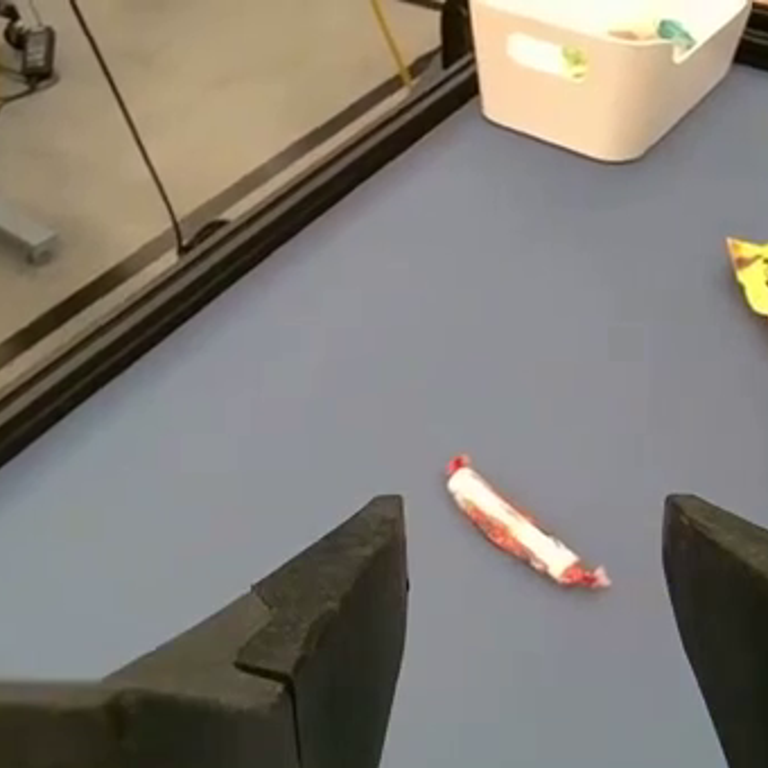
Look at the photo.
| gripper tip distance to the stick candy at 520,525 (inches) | 7.2 |
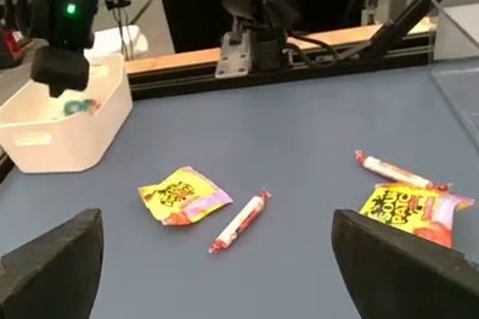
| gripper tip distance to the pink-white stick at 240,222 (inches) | 10.2 |
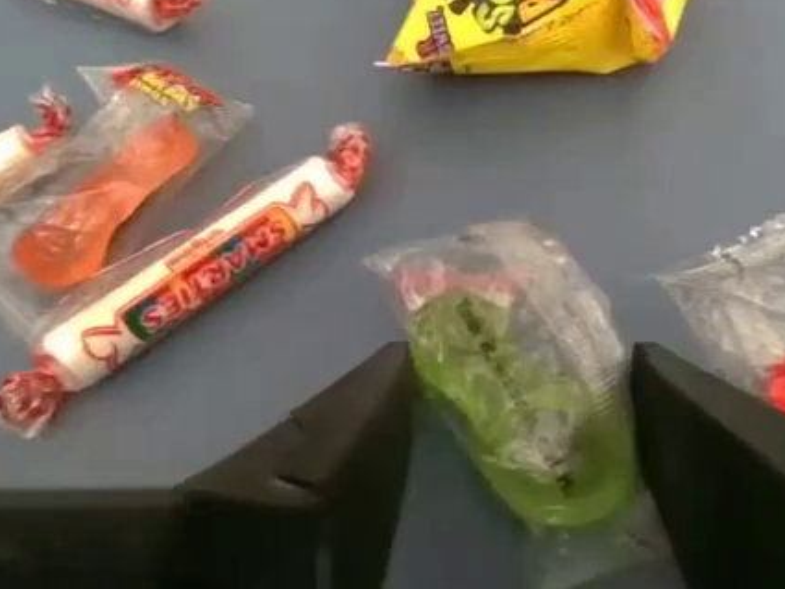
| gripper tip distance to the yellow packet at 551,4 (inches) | 3.2 |
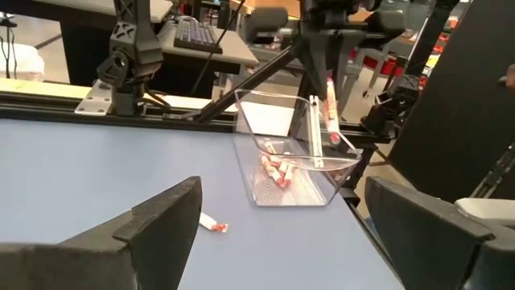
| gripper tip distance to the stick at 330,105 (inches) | 9.2 |
